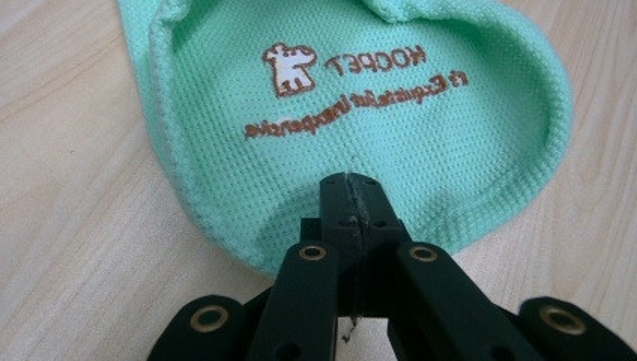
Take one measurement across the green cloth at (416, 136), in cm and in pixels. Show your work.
Real size ~ 15.8 cm
Edges: (150, 136), (568, 136)
Apparent size = 568 - 150 = 418 px
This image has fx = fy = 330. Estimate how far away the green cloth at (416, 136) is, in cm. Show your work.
Depth = focal length * real size / apparent size = 330 * 15.8 / 418 = 12.5 cm
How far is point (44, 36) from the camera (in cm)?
11.9
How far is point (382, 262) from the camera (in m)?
0.07
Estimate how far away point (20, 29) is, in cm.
11.9
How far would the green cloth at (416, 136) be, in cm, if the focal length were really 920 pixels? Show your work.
Depth = focal length * real size / apparent size = 920 * 15.8 / 418 = 34.8 cm
